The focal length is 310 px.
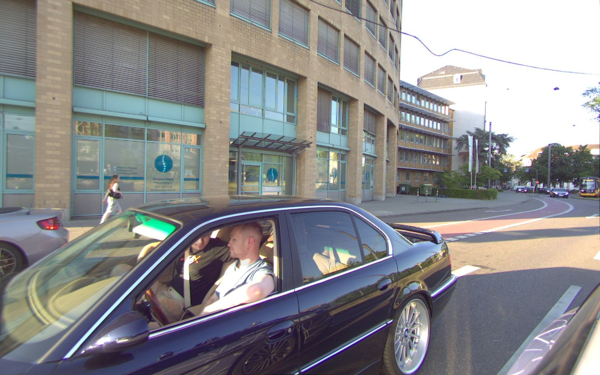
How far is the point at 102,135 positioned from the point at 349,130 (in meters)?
14.3

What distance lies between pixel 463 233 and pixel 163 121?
11495 mm

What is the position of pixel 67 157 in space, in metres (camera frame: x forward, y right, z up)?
(9.97, -7.35, 0.83)

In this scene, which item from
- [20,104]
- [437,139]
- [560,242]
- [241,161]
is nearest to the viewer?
[560,242]

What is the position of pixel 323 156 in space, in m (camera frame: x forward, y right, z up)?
(22.79, 2.06, 1.97)

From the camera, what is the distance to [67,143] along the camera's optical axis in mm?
9982

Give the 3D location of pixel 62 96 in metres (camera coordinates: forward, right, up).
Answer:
(9.83, -7.41, 2.66)

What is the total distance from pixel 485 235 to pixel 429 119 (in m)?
48.9

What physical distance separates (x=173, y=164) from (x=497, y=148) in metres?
55.1

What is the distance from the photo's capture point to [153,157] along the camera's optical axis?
1218cm

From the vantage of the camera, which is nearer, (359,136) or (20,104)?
(20,104)

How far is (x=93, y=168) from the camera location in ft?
36.3

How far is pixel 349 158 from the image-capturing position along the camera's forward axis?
2110 cm

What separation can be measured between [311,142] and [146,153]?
7.74m

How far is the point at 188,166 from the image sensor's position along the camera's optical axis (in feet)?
42.8

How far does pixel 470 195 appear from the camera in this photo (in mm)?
34361

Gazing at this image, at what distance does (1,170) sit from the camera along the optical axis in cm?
969

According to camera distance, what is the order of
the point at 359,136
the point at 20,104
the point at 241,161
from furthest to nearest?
the point at 359,136 > the point at 241,161 > the point at 20,104

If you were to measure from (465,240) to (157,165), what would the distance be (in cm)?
1103

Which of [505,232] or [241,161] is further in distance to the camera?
[241,161]

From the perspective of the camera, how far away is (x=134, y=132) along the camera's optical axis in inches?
538

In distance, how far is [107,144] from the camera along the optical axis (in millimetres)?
11268
